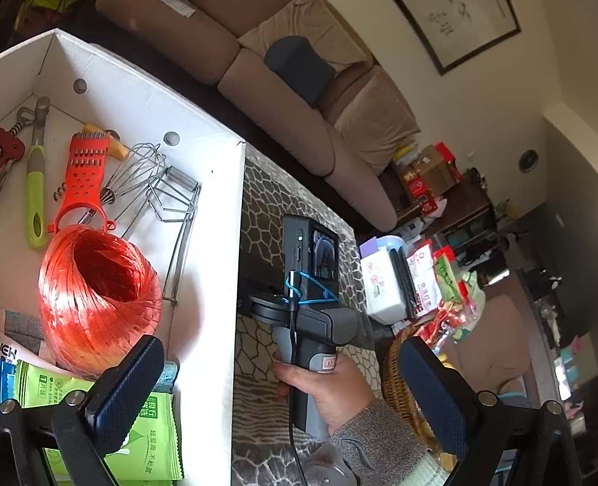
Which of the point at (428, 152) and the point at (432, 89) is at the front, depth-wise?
the point at (432, 89)
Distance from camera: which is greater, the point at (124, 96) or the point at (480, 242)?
the point at (480, 242)
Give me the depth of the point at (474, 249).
9.3 feet
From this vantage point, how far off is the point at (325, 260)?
0.9 feet
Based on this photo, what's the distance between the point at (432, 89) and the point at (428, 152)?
1.9 feet
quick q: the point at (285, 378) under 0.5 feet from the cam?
no
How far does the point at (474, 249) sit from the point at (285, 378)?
10.8 feet
